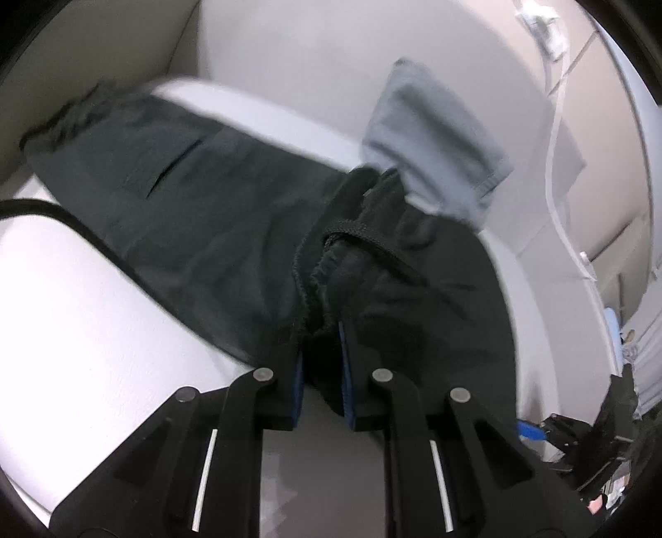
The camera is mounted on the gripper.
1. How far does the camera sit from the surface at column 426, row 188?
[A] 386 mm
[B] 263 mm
A
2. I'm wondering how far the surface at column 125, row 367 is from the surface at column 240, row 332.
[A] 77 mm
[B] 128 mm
A
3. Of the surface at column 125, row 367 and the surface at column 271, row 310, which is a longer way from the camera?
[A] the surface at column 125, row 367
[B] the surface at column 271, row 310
B
